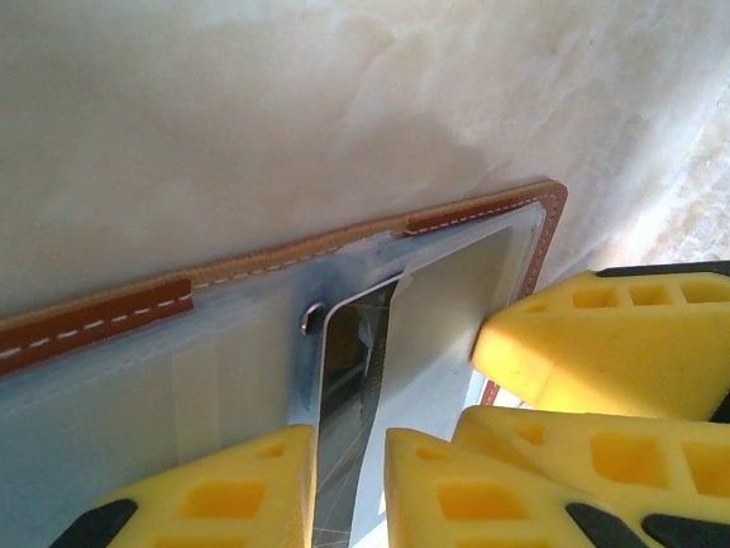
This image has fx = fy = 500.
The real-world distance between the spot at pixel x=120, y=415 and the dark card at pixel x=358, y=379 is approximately 4 cm.
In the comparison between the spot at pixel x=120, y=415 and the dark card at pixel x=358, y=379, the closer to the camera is the spot at pixel x=120, y=415.
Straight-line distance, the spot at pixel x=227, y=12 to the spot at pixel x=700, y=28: 15 cm.
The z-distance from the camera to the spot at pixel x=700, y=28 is 14 cm.
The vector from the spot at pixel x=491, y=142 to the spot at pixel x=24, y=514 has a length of 10 cm.
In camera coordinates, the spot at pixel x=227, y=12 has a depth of 6 cm.
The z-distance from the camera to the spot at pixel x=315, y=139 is 7 cm.
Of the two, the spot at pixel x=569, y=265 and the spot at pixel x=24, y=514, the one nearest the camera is the spot at pixel x=24, y=514.
